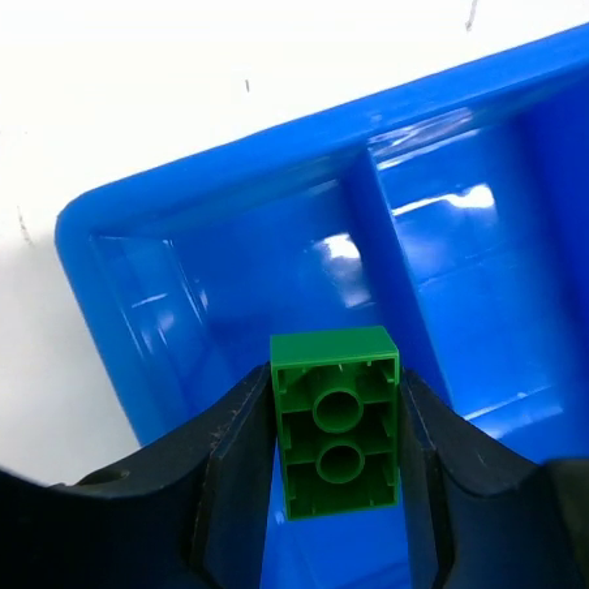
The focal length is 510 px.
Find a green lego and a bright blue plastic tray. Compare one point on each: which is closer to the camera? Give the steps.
Green lego: pixel (334, 377), depth ≈ 12.5 cm
Bright blue plastic tray: pixel (545, 209), depth ≈ 22.7 cm
Compare the depths: 12.5 < 22.7
Closer to the camera: green lego
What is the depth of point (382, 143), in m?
0.170
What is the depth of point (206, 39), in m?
0.203
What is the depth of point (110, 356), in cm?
13.5
